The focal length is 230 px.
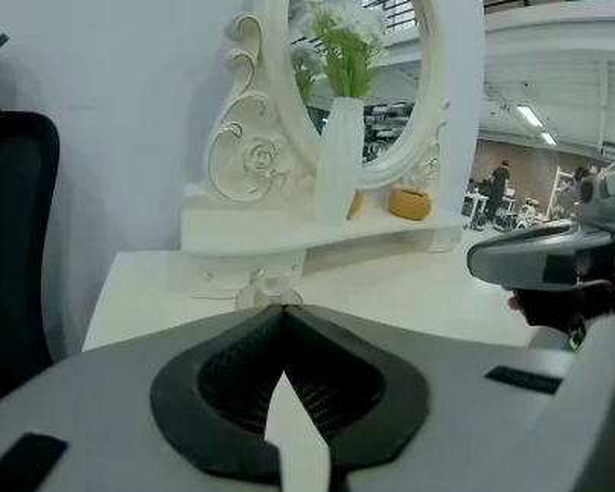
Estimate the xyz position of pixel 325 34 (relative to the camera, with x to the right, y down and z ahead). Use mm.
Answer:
(33, -283, 230)

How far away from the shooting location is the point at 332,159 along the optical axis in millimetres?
330

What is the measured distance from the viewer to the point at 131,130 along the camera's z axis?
0.990ft

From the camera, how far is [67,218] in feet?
1.00

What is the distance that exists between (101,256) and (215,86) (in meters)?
0.41

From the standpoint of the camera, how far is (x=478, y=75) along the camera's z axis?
638 millimetres

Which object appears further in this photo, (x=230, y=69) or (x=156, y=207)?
(x=156, y=207)

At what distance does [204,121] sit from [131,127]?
5.41 inches

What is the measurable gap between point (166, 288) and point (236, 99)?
304mm

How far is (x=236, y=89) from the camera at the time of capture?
0.29m

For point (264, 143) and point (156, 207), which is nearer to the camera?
point (264, 143)

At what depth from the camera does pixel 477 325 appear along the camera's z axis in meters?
0.34

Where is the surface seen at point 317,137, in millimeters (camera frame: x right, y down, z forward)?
(21, -191, 378)

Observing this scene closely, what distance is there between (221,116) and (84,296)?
488 millimetres

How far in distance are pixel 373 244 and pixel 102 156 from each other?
0.62 m

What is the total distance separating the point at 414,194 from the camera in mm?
517

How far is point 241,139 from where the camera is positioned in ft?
1.07

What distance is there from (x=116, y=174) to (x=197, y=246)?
0.26 m

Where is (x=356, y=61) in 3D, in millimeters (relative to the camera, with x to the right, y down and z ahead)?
(79, -258, 261)

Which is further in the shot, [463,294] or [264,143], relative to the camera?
[463,294]

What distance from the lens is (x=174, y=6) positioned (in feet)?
0.74
